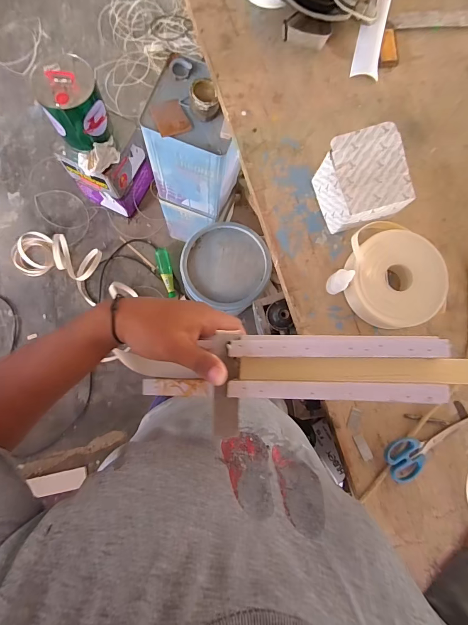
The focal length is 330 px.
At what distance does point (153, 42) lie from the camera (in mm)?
1669

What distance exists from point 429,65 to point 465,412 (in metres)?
0.73

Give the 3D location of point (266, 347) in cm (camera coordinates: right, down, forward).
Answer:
(3.1, 3.3, 30.4)

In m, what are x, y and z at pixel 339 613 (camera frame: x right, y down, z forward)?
(0.064, 0.182, 0.196)

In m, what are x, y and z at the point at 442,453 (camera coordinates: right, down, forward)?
(0.385, 0.261, 0.607)

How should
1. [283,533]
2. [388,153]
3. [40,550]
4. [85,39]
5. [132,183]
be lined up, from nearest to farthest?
[40,550]
[283,533]
[388,153]
[132,183]
[85,39]

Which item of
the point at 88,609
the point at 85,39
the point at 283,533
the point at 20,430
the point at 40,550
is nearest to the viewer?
the point at 88,609

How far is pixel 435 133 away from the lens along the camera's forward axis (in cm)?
69.5

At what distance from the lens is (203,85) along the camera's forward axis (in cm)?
79.8

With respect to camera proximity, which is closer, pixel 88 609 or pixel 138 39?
pixel 88 609

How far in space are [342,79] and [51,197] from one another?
4.385 feet

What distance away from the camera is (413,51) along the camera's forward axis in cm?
72.0

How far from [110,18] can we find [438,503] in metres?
2.32

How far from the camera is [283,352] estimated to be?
0.985 feet

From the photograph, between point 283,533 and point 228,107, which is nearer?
point 283,533

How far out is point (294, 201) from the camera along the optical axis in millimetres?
651

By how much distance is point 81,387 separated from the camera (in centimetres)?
137.3

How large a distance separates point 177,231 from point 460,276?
3.460ft

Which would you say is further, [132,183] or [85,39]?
[85,39]

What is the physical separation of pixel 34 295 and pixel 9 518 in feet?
4.63

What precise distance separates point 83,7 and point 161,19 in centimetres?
40.0

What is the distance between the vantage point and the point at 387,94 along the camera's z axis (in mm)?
705

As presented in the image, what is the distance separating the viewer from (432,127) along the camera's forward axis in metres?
0.70
